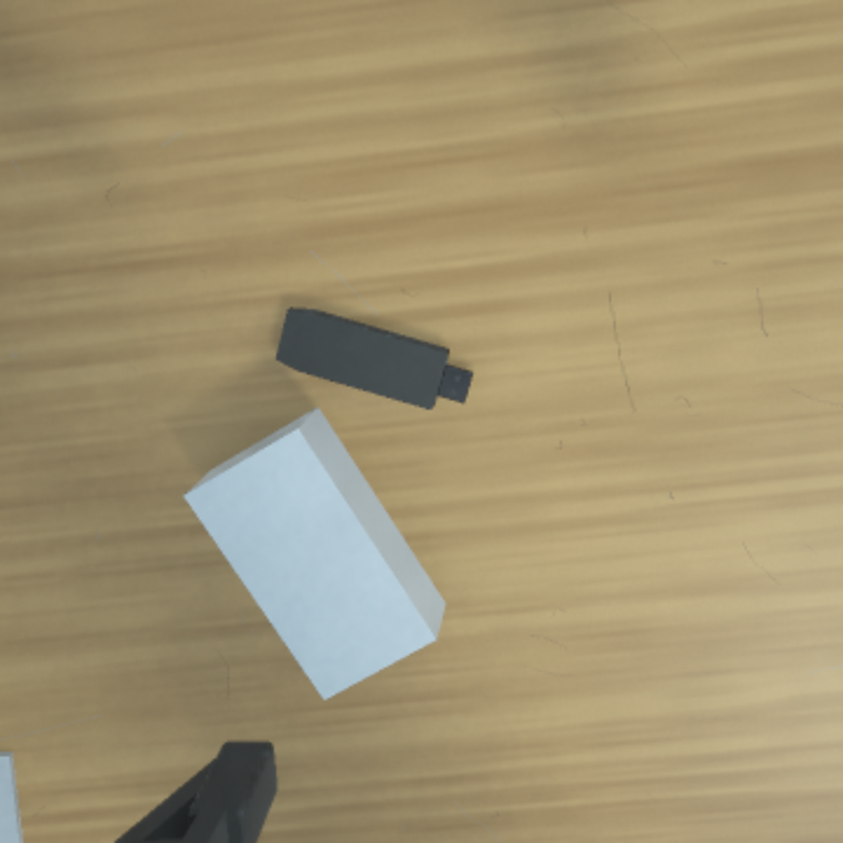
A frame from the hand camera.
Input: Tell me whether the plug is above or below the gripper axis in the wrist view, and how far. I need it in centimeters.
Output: up by 3.3 centimeters
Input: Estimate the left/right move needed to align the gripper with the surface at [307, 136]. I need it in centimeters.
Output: left by 6.5 centimeters
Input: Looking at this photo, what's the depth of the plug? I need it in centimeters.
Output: 26.6 centimeters
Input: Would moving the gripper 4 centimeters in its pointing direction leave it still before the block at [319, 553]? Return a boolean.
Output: true
